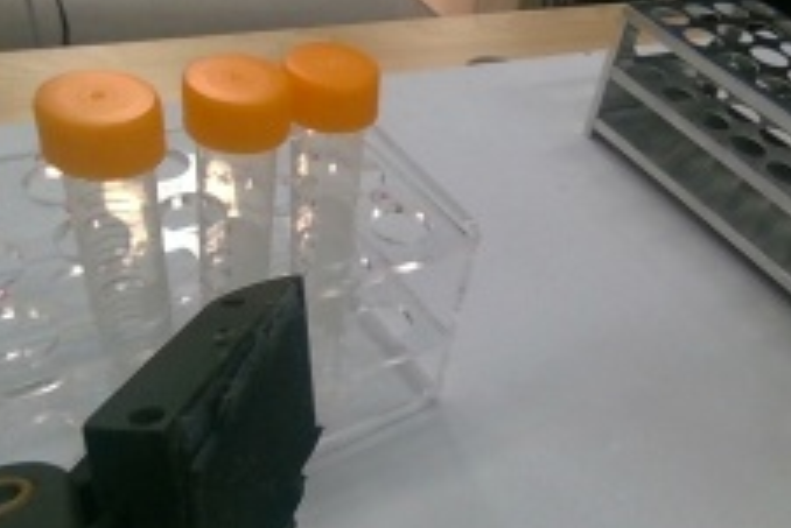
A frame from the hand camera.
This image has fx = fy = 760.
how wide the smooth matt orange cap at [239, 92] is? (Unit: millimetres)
Roughly 20 mm.
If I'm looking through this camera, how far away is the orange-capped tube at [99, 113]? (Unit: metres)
Roughly 0.131 m.
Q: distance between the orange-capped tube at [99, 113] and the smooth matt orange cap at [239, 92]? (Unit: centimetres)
Roughly 2.6 cm.
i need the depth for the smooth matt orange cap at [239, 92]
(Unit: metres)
Roughly 0.147 m.
